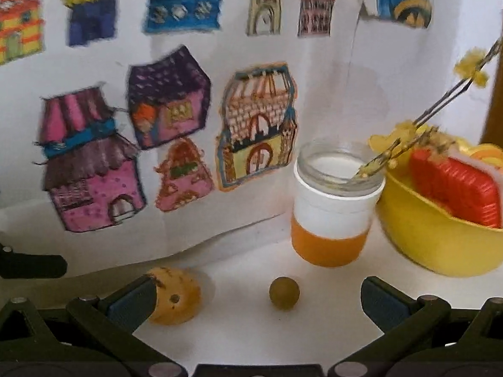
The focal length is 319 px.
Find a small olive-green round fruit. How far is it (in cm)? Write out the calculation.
Pixel: (285, 293)
Endpoints: (268, 294), (300, 294)
Apparent size = 300 - 268 = 32 px
Physical size ≈ 2.7 cm
Depth = focal length * physical size / apparent size = 319 * 2.7 / 32 = 26.9 cm
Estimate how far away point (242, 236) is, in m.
0.320
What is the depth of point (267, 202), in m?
0.313
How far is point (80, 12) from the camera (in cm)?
14.4
